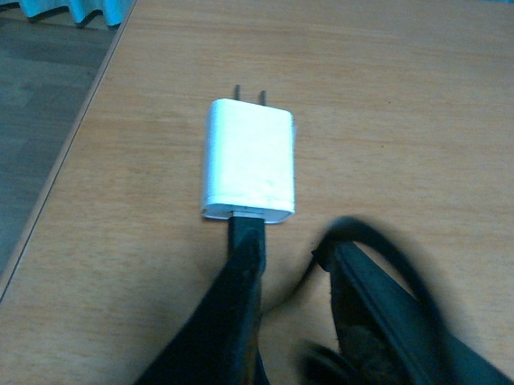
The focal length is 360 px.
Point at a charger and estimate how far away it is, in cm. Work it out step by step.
Pixel: (247, 163)
Edges: (204, 158), (295, 163)
Apparent size = sqrt((295 - 204)^2 + (163 - 158)^2) = 91 px
Actual size ≈ 4.1 cm
Distance from the camera = focal length * actual size / apparent size = 360 * 4.1 / 91 = 16.2 cm
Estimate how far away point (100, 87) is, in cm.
22.3
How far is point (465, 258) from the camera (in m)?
0.17
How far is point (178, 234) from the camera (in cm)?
15.7
